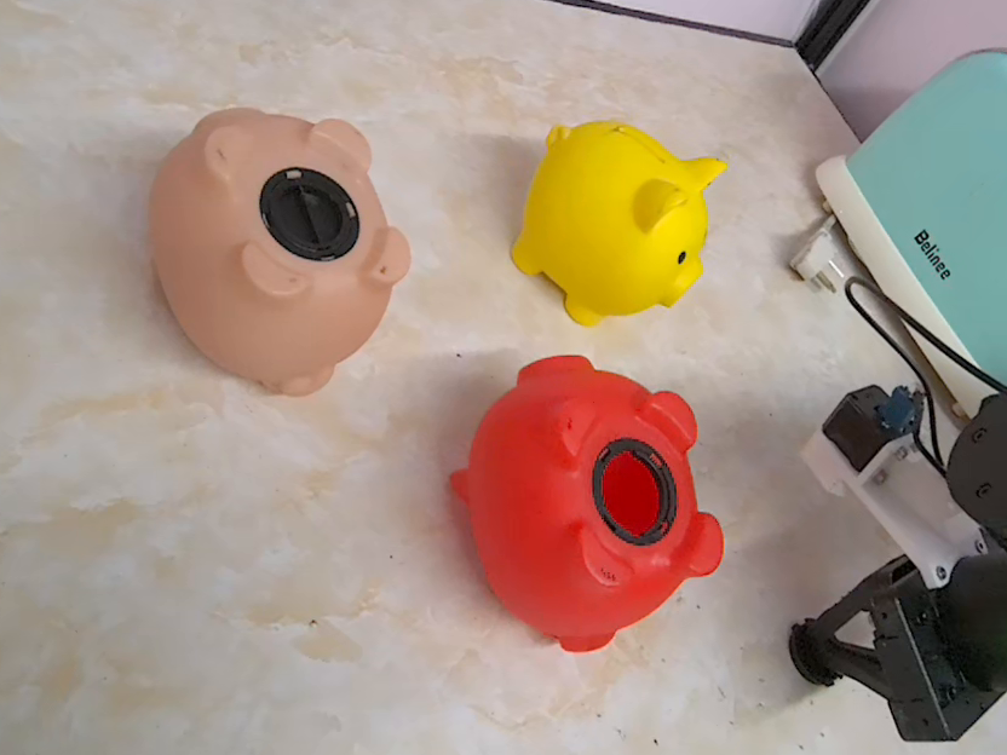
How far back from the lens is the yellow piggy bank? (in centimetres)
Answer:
47.2
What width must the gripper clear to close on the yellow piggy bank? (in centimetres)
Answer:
10.9
